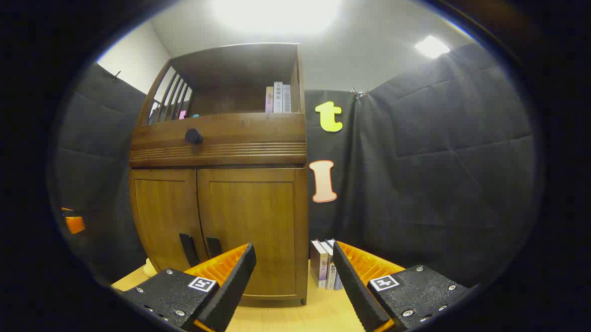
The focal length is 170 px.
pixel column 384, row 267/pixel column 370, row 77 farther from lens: pixel column 370, row 77
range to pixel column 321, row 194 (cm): 101
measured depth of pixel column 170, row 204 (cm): 32
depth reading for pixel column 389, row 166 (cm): 75
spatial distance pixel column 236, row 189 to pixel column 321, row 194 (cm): 74
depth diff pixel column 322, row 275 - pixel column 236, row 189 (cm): 14
